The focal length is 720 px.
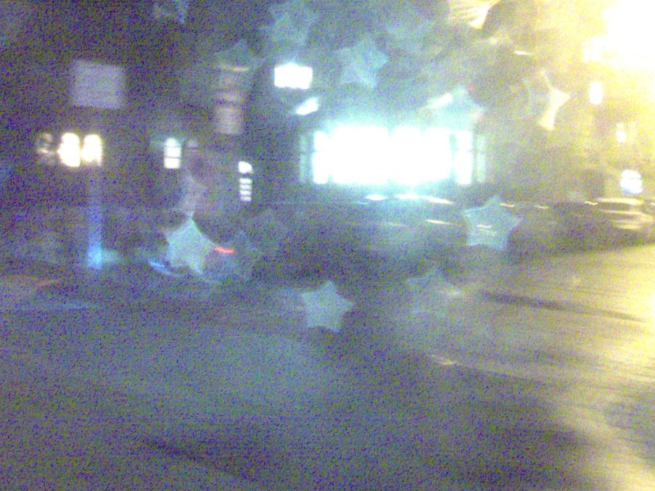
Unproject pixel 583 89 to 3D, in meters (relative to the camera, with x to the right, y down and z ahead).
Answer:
(16.00, -9.63, 47.30)

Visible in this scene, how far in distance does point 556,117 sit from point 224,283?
38871mm

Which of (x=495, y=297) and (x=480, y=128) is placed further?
(x=480, y=128)

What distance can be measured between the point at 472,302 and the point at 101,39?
25.1 m

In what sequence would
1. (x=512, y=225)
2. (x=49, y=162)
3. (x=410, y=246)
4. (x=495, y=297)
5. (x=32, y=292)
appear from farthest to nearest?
(x=49, y=162)
(x=512, y=225)
(x=410, y=246)
(x=495, y=297)
(x=32, y=292)

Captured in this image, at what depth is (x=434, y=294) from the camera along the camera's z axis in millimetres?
11515

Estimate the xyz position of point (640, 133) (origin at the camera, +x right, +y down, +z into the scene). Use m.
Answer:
(23.85, -8.47, 58.62)

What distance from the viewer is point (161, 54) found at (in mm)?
17871

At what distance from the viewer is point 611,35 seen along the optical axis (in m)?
60.6

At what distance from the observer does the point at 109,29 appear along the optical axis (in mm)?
30770

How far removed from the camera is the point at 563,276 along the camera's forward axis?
582 inches

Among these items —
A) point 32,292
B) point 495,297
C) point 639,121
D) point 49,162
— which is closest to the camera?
point 32,292

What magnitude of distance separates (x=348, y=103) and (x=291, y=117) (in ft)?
11.6

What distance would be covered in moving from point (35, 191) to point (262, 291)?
18.7 m

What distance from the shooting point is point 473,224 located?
604 inches

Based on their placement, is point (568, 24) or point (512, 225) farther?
point (568, 24)

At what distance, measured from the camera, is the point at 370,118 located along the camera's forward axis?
32.0 m

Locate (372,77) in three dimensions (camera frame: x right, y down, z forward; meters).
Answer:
(2.19, -7.96, 35.38)

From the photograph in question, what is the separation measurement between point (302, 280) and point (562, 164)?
36.9 m

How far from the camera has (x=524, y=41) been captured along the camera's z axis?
148ft

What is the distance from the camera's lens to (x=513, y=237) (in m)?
17.7

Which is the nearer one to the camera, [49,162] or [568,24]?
[49,162]

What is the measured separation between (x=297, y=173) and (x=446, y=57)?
39.7 feet
